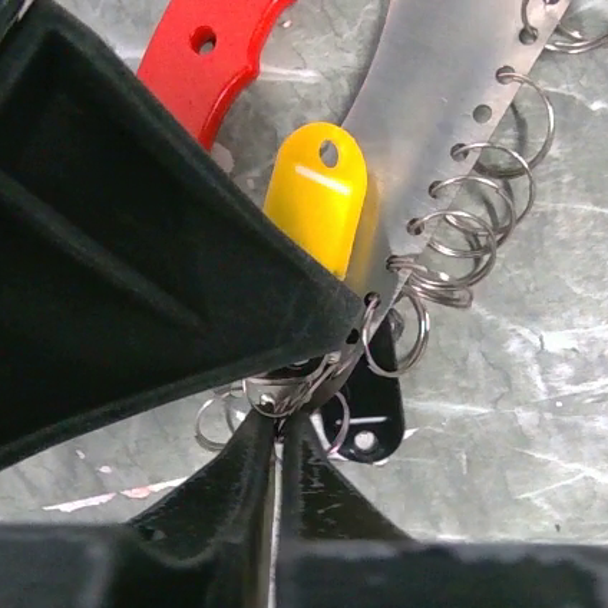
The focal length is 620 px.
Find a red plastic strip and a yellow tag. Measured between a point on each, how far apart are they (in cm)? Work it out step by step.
Red plastic strip: at (197, 70), depth: about 15.7 cm
Yellow tag: at (320, 172), depth: about 13.5 cm
Offset across the image: about 4.5 cm
Depth offset = 15.7 - 13.5 = 2.2 cm
Distance = sqrt(offset across the image^2 + depth offset^2) = sqrt(4.5^2 + 2.2^2) = 5.0 cm
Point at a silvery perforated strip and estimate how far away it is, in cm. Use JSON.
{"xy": [446, 42], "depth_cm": 15.2}
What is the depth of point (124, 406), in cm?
10.1
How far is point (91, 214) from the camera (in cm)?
9.4
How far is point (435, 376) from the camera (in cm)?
16.4
